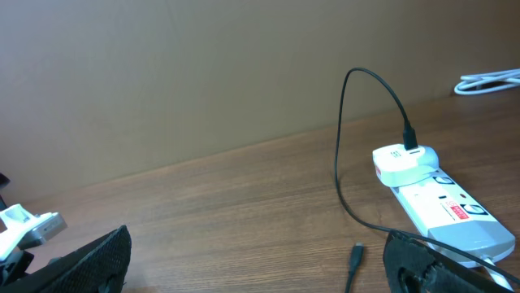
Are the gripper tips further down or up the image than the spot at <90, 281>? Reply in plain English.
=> In the image, the gripper tips appear further up.
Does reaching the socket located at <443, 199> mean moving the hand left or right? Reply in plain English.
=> To reach the socket located at <443, 199>, the hand has to go right.
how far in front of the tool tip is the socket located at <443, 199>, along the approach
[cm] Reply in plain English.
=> The forward distance from the fingertips along the approach axis to the socket located at <443, 199> is 16.5 centimeters.
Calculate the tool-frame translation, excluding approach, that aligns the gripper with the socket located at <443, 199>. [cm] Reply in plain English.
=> Aligning the claw with the socket located at <443, 199> in the gripper's frame takes 20.2 centimeters to the right and 10.1 centimeters down.
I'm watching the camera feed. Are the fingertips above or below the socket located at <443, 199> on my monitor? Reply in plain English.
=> In the picture, the fingertips are below the socket located at <443, 199>.
